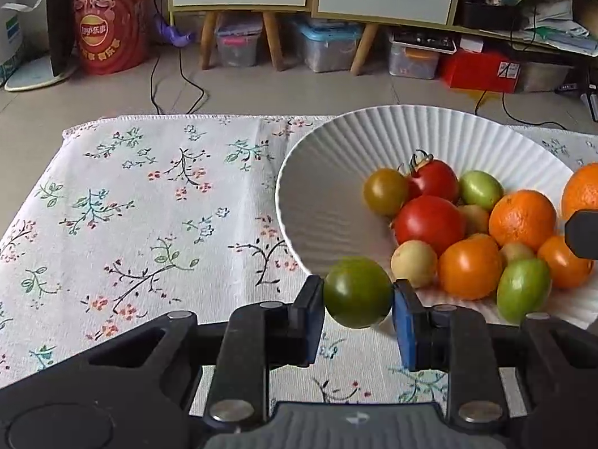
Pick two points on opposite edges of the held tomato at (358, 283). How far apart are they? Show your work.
True size ≈ 2.5 cm
Edge pixels: (358, 257), (358, 328)
Size in the image = 328 - 257 = 71 px
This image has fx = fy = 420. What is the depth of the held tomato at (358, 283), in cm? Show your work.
Distance = focal length · true size / size in the image = 420 · 2.5 / 71 = 14.8 cm
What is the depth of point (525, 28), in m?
1.10
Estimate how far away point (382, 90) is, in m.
1.14
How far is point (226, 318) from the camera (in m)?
0.21
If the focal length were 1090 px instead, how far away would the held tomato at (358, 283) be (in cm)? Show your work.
Distance = focal length · true size / size in the image = 1090 · 2.5 / 71 = 38.4 cm
